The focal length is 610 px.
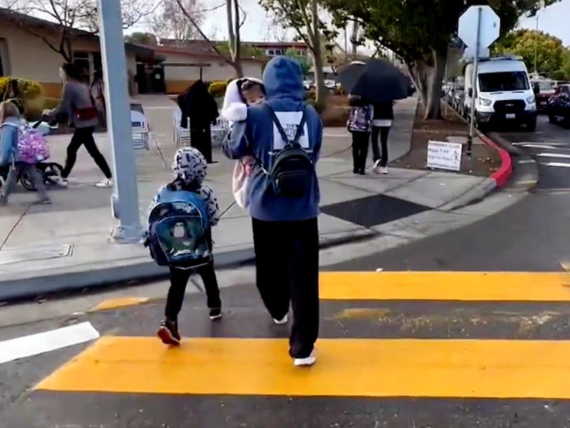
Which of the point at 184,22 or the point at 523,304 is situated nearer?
the point at 523,304

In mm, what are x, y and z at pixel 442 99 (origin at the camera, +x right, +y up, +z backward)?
(8873, 6409, -33882)

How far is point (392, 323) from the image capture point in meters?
4.74

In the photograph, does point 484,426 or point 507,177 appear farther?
point 507,177

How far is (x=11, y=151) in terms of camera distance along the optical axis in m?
8.45

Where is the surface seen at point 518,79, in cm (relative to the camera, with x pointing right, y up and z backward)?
(833, 479, -2144)

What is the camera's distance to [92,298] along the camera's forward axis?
214 inches

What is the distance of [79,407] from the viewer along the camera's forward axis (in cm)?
361

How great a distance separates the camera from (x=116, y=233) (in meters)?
6.73

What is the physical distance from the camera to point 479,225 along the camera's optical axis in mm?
7736

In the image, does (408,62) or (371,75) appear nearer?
(371,75)

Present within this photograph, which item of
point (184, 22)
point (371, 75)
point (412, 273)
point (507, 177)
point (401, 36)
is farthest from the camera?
point (184, 22)

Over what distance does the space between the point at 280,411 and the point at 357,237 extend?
3879 mm

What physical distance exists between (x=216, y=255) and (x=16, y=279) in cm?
191

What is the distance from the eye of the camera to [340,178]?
1043cm

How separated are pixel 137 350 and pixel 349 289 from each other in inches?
79.9

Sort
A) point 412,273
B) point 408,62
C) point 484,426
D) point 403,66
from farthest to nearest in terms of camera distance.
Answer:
1. point 403,66
2. point 408,62
3. point 412,273
4. point 484,426

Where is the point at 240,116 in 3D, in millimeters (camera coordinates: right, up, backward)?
(-275, 605, -3779)

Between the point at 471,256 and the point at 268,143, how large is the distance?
347 cm

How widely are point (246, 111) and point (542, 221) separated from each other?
5459mm

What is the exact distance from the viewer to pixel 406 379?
3837 millimetres

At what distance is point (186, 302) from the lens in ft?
17.3

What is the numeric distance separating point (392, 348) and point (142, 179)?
7123mm
